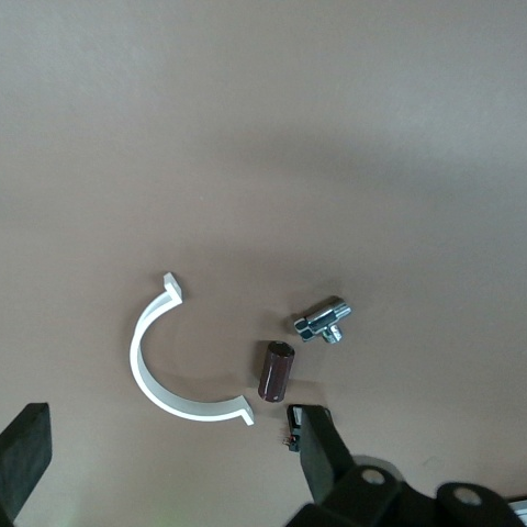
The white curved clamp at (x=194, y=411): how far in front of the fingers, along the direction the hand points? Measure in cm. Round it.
31 cm.
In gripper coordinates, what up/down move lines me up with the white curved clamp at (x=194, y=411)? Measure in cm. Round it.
13 cm down.
